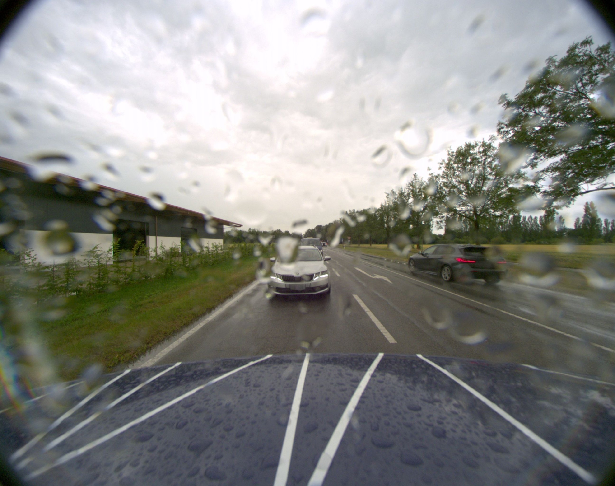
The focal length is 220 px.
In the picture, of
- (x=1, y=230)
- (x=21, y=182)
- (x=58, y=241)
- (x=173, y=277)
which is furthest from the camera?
(x=1, y=230)

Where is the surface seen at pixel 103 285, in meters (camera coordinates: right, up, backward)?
(-7.58, -1.49, -7.99)

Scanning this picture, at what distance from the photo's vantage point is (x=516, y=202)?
16500mm

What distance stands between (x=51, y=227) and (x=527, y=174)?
45302 mm

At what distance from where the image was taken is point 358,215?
254ft

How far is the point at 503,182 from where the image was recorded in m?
22.5

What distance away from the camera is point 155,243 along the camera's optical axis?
3335 centimetres

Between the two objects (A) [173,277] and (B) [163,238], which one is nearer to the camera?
(A) [173,277]

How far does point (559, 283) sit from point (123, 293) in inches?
681

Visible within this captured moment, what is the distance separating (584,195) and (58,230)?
4092 cm

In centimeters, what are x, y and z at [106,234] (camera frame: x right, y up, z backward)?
(-2366, 128, -2533)

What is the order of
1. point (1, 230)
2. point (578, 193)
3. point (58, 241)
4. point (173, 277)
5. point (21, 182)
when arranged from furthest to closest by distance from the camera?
point (1, 230)
point (58, 241)
point (21, 182)
point (578, 193)
point (173, 277)

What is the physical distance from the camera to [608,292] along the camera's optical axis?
7349 millimetres

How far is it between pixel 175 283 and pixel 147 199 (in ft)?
65.6

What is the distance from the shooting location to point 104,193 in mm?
22467

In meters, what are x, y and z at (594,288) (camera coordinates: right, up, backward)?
(10.48, -1.57, -7.92)

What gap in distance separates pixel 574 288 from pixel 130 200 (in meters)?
36.1

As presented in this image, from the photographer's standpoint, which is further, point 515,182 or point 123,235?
point 123,235

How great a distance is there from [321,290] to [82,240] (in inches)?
1154

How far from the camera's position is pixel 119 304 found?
23.3 ft

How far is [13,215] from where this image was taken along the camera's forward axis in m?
33.3

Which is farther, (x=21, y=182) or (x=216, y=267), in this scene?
(x=21, y=182)

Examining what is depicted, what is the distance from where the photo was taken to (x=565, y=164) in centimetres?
982
